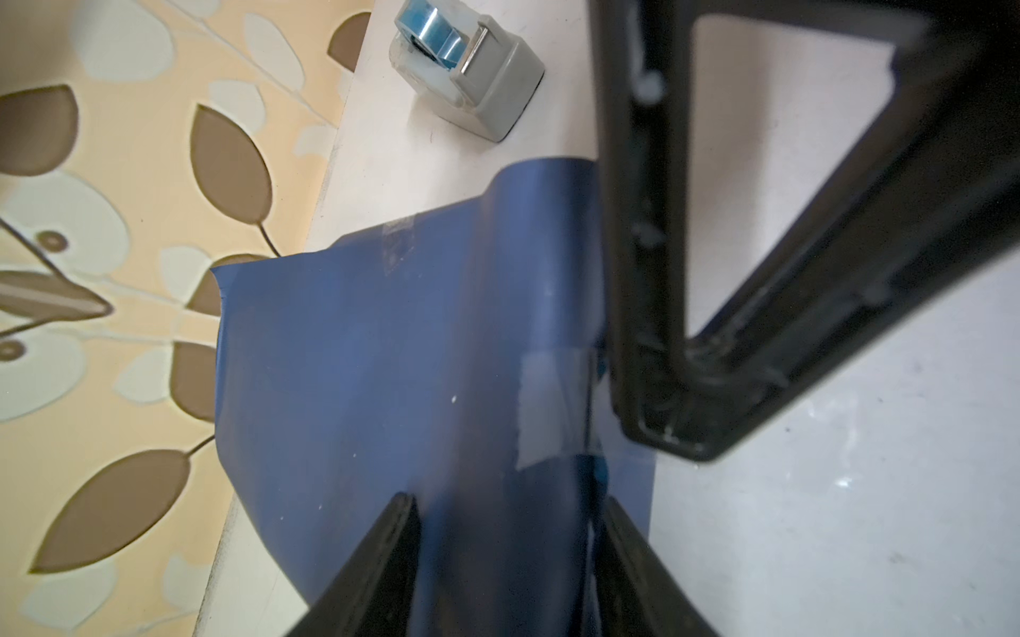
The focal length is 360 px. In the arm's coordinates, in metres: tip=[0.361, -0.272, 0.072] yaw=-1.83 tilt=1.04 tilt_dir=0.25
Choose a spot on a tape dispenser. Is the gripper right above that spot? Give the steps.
Tape dispenser: at (496, 82)
Where the gripper would land: (505, 523)
Offset right in the image ~ -0.027 m
Offset up in the image ~ 0.209 m
Image right, in the arm's axes = (cos(yaw), sin(yaw)) = (cos(-1.83), sin(-1.83)) = (-0.256, -0.967)
Image up, in the arm's axes = (-sin(yaw), cos(yaw)) = (0.967, -0.256)
Move = offset right * image right + offset up * image up = -0.027 * (-0.256, -0.967) + 0.209 * (0.967, -0.256) = (0.209, -0.027) m
Goal = tip + move = (0.361, -0.272) + (0.209, -0.027) = (0.570, -0.299) m
Length of the move = sqrt(0.209**2 + (-0.027)**2) = 0.211 m
Lined up (within 0.02 m)? 0.211 >= 0.02, so no
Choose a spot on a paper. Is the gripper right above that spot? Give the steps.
Paper: at (385, 358)
Where the gripper would land: (505, 523)
Offset right in the image ~ -0.044 m
Offset up in the image ~ 0.047 m
Image right, in the arm's axes = (cos(yaw), sin(yaw)) = (cos(-1.83), sin(-1.83)) = (-0.256, -0.967)
Image up, in the arm's axes = (-sin(yaw), cos(yaw)) = (0.967, -0.256)
Move = offset right * image right + offset up * image up = -0.044 * (-0.256, -0.967) + 0.047 * (0.967, -0.256) = (0.057, 0.031) m
Goal = tip + move = (0.361, -0.272) + (0.057, 0.031) = (0.418, -0.241) m
Length of the move = sqrt(0.057**2 + 0.031**2) = 0.065 m
Lined up (within 0.02 m)? 0.065 >= 0.02, so no
